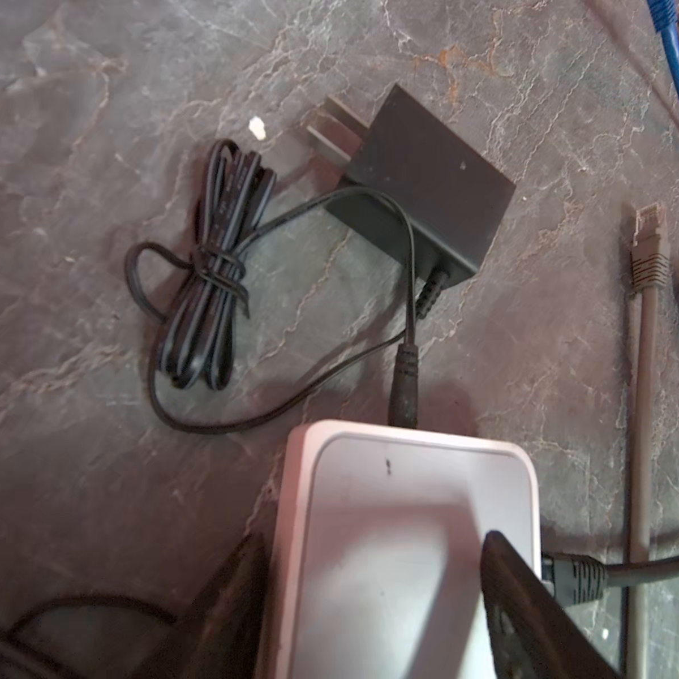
### I'm aiming for the black power adapter seen at (412, 161): left or right from here?
Right.

### Robot, how far forward along the gripper's axis is the black power adapter seen at (412, 161) from your fingertips?
2.4 inches.

### you need to point at the black power adapter seen at (412, 161) - up or down in your camera picture?
Up.

